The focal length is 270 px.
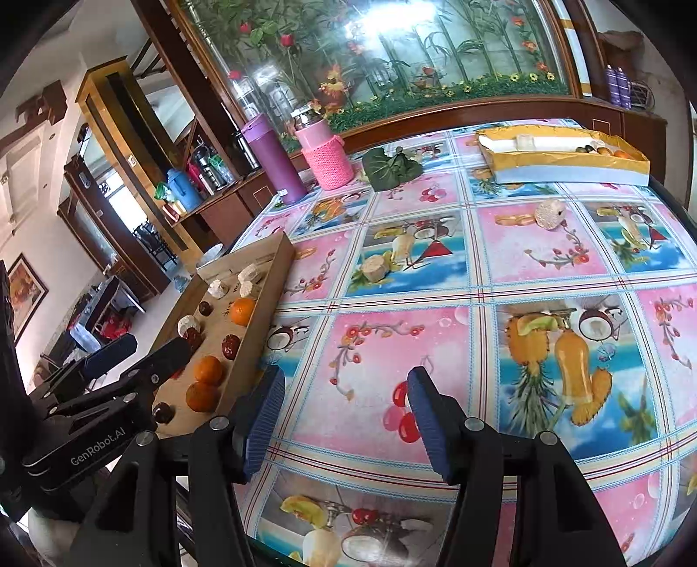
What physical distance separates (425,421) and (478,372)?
0.099 m

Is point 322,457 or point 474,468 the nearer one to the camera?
point 474,468

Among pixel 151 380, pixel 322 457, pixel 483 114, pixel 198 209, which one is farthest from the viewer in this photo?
pixel 198 209

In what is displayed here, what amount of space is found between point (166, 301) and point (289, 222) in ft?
10.394

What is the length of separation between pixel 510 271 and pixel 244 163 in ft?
5.844

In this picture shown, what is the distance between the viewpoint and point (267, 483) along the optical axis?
0.528ft

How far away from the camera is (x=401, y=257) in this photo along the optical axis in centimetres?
28.4

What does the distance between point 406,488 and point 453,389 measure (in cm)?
7.2

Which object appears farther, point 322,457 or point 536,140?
point 536,140

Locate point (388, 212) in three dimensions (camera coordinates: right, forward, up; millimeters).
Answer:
(63, 361, 125)

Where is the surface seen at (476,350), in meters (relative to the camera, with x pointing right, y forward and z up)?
(0.096, 0.175, -0.036)

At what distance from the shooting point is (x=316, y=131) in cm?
44.3

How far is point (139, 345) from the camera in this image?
2.382 m

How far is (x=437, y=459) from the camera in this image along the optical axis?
0.069 meters

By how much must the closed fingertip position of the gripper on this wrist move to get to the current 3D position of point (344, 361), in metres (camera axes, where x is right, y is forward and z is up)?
(-0.001, 0.089, -0.014)

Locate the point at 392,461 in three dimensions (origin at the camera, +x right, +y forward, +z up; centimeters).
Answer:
(3.0, 14.6, -10.1)

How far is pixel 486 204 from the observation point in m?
0.285

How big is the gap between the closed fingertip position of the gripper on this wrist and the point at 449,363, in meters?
0.089

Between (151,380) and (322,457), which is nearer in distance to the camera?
(151,380)

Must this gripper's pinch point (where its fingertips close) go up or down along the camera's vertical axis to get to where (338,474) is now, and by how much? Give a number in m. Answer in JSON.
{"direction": "down", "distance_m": 0.079}

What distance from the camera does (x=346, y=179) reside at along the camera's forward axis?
0.514m

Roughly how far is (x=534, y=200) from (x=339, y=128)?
127.8cm

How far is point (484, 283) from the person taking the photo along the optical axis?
212 mm

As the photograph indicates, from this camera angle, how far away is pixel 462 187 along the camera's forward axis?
1.094 feet

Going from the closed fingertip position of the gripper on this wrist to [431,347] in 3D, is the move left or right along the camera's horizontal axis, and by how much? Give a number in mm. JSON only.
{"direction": "right", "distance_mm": 65}

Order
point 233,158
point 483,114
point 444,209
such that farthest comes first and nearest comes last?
point 233,158 > point 483,114 > point 444,209

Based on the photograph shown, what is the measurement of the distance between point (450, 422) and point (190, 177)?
2.260m
